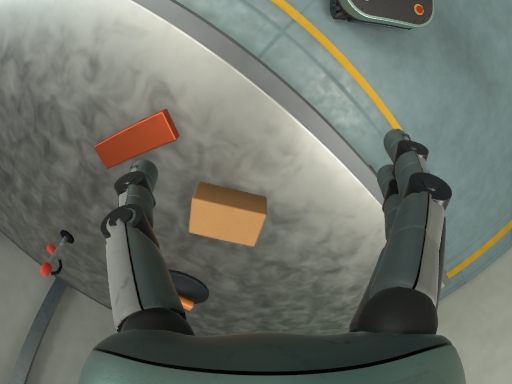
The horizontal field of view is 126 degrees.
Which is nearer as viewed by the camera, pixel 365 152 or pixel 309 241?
pixel 309 241

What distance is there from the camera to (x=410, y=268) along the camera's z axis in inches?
1.64

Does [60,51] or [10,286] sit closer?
[60,51]

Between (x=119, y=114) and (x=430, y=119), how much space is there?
1.478 metres

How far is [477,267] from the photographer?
6.589 ft

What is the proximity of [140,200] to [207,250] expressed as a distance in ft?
1.393

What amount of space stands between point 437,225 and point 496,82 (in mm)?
1862

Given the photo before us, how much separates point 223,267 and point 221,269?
11 millimetres

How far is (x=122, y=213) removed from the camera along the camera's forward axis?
8.3 centimetres

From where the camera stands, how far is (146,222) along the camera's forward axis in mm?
85

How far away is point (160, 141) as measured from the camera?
32.8 centimetres

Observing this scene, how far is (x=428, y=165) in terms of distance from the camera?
1.234 metres

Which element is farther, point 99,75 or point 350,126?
point 350,126

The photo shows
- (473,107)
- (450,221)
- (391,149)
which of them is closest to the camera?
(391,149)

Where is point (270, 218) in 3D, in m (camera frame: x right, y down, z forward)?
(0.027, 0.049, 0.433)

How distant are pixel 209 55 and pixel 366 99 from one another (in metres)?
1.038

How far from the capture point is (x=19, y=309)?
66.70 inches

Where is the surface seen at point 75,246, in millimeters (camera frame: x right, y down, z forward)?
(-543, 164, 542)

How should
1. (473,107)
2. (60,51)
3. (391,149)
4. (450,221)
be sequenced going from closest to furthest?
(391,149), (60,51), (473,107), (450,221)

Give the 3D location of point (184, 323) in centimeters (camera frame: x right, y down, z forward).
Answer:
(-1.9, 3.5, 5.4)

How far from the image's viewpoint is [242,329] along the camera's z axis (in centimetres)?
77.7

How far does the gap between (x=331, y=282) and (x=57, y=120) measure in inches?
28.82

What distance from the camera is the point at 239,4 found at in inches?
31.81
